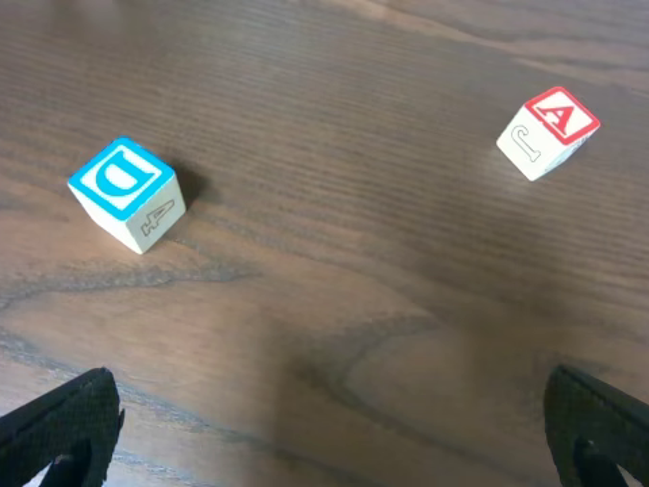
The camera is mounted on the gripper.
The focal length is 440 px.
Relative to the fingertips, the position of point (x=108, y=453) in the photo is lower.
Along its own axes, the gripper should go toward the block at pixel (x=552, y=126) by 10.8 centimetres right and 3.5 centimetres up.
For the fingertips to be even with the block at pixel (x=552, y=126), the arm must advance 14.1 centimetres.
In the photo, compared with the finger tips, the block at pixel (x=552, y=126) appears higher.
